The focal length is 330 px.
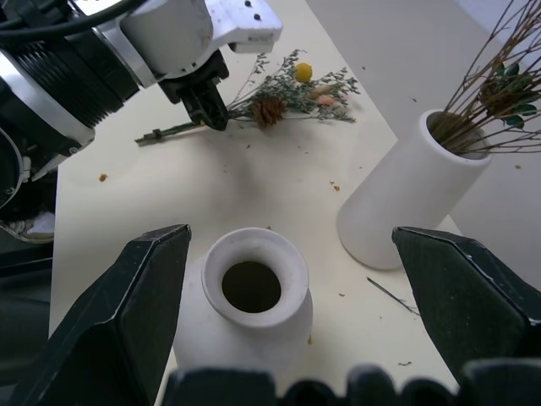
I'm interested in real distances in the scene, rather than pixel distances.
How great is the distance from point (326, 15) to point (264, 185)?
1.437 ft

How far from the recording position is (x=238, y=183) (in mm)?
343

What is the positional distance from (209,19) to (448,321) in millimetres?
206

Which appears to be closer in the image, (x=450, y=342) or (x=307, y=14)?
(x=450, y=342)

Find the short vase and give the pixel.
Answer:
(248, 292)

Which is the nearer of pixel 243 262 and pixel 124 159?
pixel 243 262

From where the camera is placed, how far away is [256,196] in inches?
13.29

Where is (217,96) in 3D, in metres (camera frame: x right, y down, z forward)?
(-0.042, -0.087, 0.277)

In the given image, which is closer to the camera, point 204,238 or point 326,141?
point 204,238

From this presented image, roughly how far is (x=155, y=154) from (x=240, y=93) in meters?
0.148

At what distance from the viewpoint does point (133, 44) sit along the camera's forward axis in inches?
7.40

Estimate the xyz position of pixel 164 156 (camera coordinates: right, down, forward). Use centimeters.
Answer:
(-10.7, -4.6, 34.5)

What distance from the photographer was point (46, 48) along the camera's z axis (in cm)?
16.7

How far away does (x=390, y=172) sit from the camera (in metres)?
0.255

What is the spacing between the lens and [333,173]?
37.8 centimetres

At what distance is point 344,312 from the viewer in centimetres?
28.3

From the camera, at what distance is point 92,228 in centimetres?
28.3

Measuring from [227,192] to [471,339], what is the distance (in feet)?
0.915
